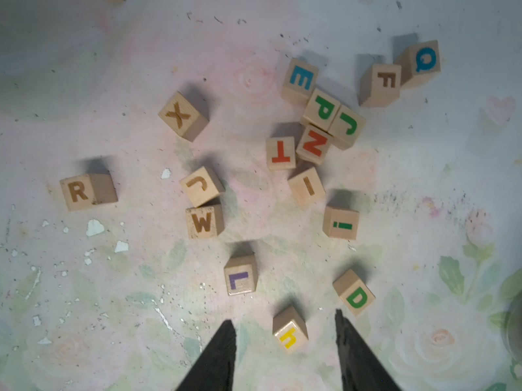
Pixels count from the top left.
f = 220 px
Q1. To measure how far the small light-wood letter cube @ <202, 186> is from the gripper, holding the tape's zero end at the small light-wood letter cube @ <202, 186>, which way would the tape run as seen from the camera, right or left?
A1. right

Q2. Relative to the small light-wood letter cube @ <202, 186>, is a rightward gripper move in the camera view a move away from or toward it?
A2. away from

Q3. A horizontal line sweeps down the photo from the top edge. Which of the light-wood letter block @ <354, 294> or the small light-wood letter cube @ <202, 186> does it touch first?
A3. the small light-wood letter cube

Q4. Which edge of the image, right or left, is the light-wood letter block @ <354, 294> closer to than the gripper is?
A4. right

